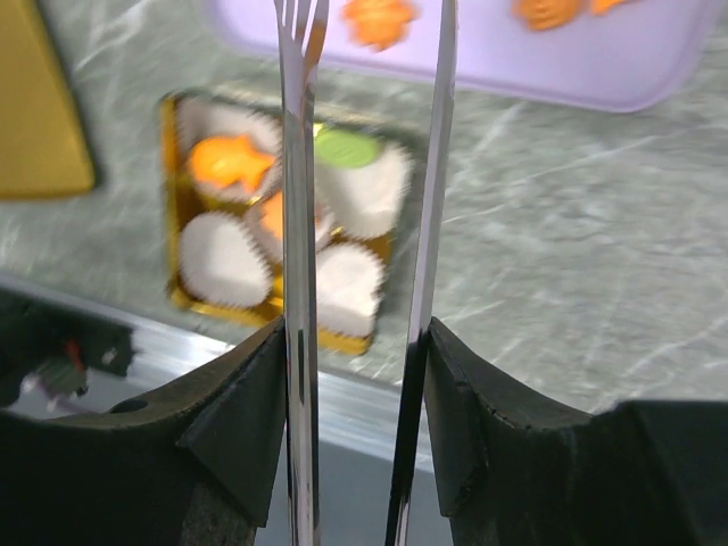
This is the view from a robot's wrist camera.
Input: Moving the center of a region of interest from the orange cookie near (539, 22) over to the green cookie near (342, 148), is the horizontal move to the left or right?
1. left 2. right
Output: 1
Input: The gripper is over the orange cookie near (539, 22) and must go to the green cookie near (342, 148). Which way across the image should it move, right or left?
1. right 2. left
Output: 2
Input: Going from the top of the image toward the bottom, which do you get to later: the orange cookie near (539, 22) or the green cookie near (342, 148)?
1. the green cookie 2. the orange cookie
Output: 1
Input: What sign is the tray near (618, 61)'s horizontal offset from centre if rightward counts as positive, negative or positive?
1. negative 2. positive
Output: 2
